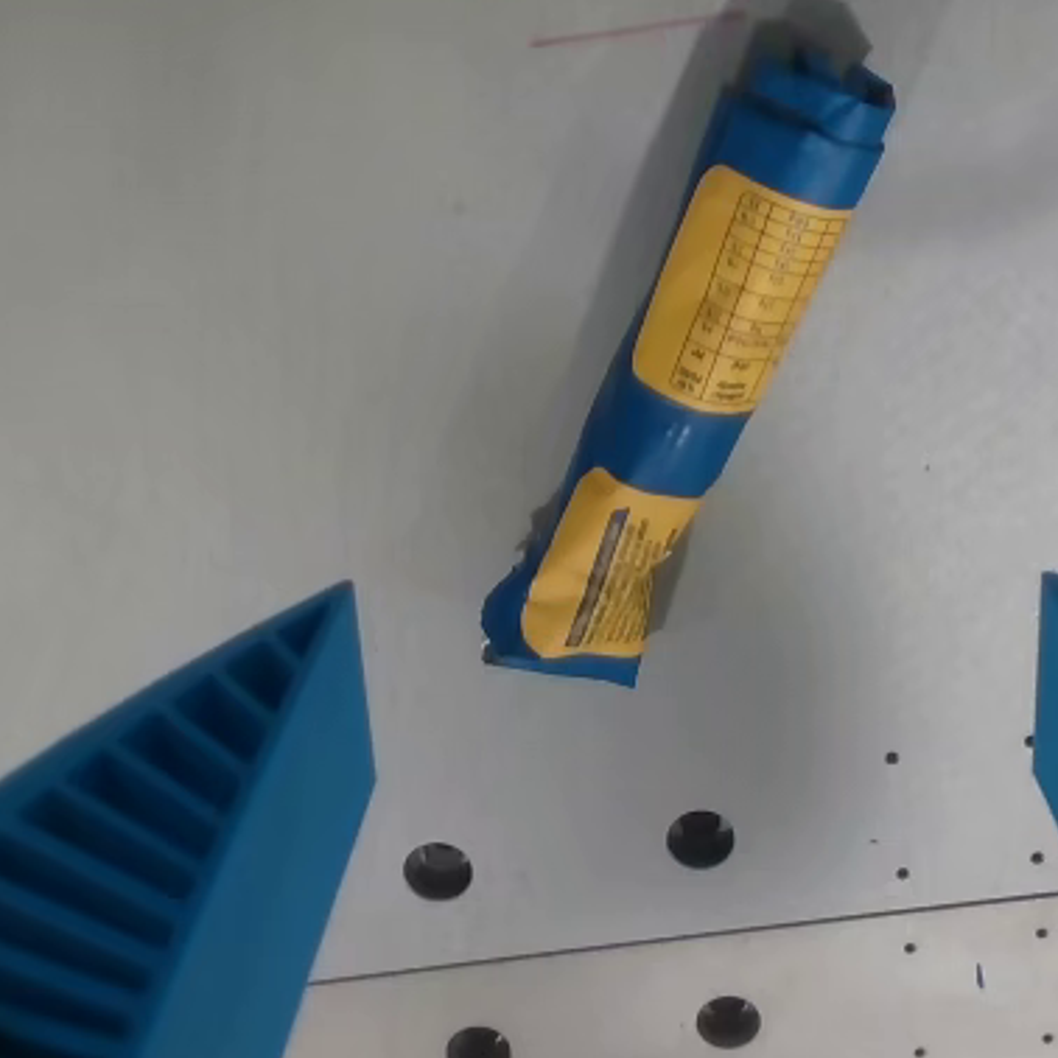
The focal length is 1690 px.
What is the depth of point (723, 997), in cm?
47.4
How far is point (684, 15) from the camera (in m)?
0.359
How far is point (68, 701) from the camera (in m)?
0.426
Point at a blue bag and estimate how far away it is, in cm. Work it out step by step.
Pixel: (698, 362)
Edges: (545, 673), (830, 62)
Size in the image = sqrt((830 - 545)^2 + (673 - 62)^2) = 674 px
Real size: about 15.0 cm
Depth = focal length * real size / size in the image = 1690 * 15.0 / 674 = 37.6 cm
